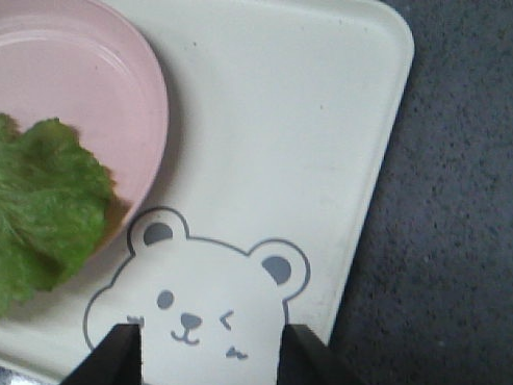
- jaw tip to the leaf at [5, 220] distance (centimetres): 19.2
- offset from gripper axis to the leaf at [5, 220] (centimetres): 10.8 to the left, 2.0 down
